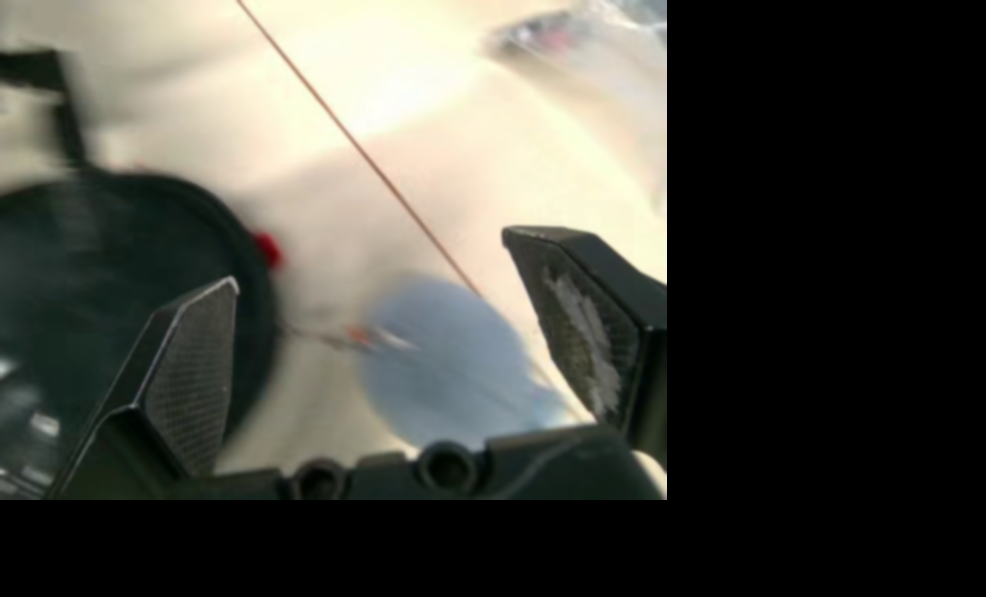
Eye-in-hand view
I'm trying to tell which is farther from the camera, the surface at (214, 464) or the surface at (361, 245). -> surface at (361, 245)
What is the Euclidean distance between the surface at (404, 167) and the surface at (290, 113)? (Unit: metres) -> 0.086
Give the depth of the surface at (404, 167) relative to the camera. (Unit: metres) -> 0.283
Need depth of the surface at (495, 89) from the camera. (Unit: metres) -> 0.333
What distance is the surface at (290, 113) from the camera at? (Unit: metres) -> 0.274
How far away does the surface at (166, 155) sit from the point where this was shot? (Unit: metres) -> 0.227
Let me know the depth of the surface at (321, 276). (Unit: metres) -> 0.225
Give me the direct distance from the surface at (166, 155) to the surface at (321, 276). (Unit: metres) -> 0.109
